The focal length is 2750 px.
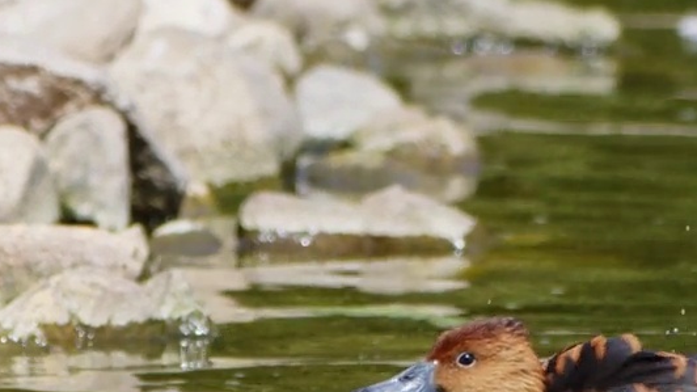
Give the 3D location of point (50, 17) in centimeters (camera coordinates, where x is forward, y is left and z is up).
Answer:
(1432, 155, 92)

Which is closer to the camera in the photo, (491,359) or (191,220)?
(491,359)

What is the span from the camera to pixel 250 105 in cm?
1443

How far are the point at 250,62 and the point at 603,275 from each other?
11.6ft

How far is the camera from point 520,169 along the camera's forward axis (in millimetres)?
14506

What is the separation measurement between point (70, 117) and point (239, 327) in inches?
88.5

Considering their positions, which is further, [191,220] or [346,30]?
[346,30]

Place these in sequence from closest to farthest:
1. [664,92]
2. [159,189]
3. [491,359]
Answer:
1. [491,359]
2. [159,189]
3. [664,92]

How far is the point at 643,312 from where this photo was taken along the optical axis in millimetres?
11052

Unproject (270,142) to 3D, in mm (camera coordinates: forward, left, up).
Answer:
(14445, 409, 282)

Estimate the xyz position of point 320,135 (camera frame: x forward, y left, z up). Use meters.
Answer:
(15.08, 0.15, 0.33)

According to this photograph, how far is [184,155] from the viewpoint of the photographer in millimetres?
14145

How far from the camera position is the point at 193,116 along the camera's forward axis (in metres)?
14.2

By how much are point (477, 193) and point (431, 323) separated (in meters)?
3.03

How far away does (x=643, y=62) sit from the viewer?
57.9 ft

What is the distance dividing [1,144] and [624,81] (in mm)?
5729

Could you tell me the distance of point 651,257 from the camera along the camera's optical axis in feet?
40.0

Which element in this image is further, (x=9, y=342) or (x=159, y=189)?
(x=159, y=189)

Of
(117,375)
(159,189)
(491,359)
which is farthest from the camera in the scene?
(159,189)

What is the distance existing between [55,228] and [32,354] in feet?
3.51

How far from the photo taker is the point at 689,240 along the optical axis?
1255 centimetres

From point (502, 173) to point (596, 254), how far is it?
2.15 m

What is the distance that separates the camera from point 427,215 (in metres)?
12.7
